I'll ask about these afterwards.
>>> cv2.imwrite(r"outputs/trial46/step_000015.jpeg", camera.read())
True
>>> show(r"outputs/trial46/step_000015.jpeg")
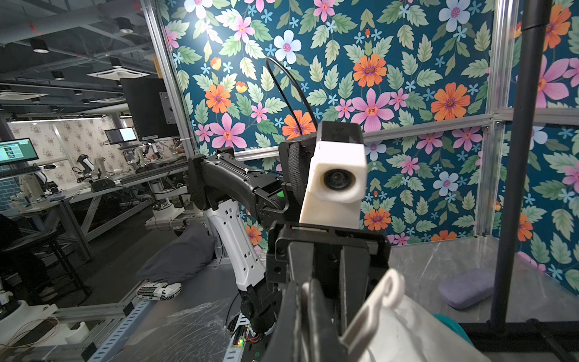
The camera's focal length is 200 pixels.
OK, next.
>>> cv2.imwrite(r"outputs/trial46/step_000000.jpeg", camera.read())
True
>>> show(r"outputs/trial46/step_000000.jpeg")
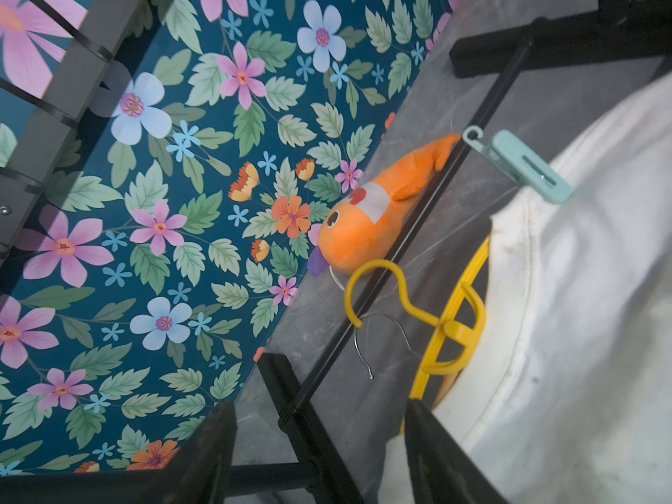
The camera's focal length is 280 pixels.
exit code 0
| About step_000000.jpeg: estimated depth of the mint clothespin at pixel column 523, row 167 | 17.5 centimetres. |
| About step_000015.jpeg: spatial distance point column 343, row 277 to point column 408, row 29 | 71.5 centimetres. |
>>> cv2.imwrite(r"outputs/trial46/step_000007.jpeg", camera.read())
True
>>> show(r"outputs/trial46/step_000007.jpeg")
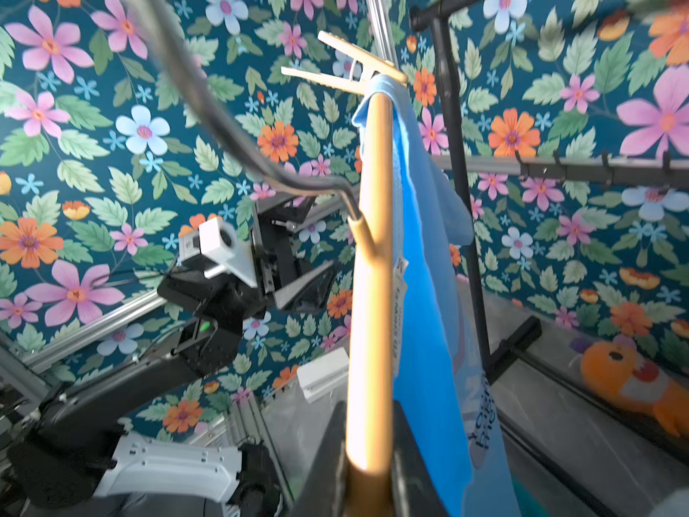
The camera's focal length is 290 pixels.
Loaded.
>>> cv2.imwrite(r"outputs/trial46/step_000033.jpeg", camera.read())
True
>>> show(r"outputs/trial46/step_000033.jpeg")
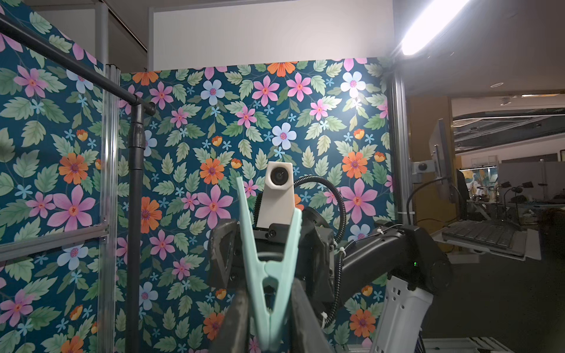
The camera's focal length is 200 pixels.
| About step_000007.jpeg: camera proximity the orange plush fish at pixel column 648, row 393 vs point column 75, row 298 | The orange plush fish at pixel column 648, row 393. |
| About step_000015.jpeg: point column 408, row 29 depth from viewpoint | 59.7 centimetres. |
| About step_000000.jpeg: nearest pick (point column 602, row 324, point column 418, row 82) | Point column 602, row 324. |
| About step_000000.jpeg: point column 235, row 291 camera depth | 49.0 centimetres. |
